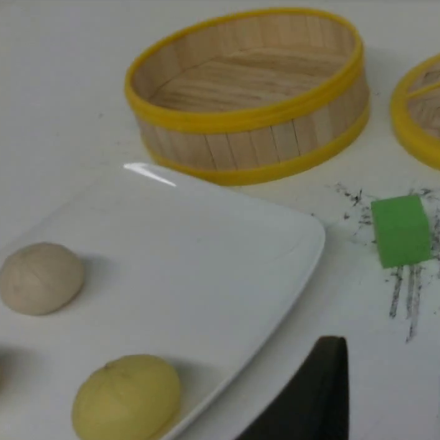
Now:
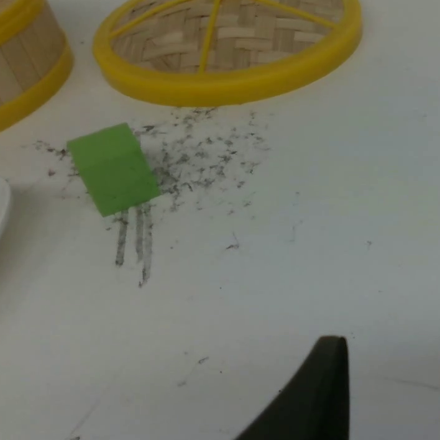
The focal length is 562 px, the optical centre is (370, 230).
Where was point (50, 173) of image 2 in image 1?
[345, 217]
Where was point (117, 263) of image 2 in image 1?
[391, 314]
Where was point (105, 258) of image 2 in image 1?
[382, 307]
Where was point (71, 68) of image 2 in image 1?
[368, 117]
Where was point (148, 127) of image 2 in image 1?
[426, 191]
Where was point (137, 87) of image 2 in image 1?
[422, 151]
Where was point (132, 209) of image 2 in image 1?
[406, 267]
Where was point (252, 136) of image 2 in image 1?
out of view
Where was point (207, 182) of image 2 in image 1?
out of view
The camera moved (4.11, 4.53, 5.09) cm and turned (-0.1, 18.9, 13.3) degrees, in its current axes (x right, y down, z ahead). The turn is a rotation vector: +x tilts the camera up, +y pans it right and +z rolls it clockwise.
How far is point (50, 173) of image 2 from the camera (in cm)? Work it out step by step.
Match in image 1: (345, 217)
Lens distortion: small
Corrected for the turn = (345, 217) rotated by (0.1, -18.9, -13.3) degrees = (148, 244)
Disparity in x = 148 - 50 = 98 px
Pixels from centre = 148 - 370 = -222 px
Depth = (focal length * move right - pixels from centre * move ahead) / disparity = (562 * 4.11 - (-222) * 5.09) / 98 = (2309.82 - (-1129.98)) / 98 = 3439.8 / 98 = 35.1 cm
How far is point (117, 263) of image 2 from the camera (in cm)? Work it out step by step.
Match in image 1: (391, 314)
Lens distortion: small
Corrected for the turn = (391, 314) rotated by (0.1, -18.9, -13.3) degrees = (222, 331)
Disparity in x = 222 - 117 = 105 px
Pixels from centre = 222 - 370 = -148 px
Depth = (focal length * move right - pixels from centre * move ahead) / disparity = (562 * 4.11 - (-148) * 5.09) / 105 = (2309.82 - (-753.32)) / 105 = 3063.14 / 105 = 29.2 cm
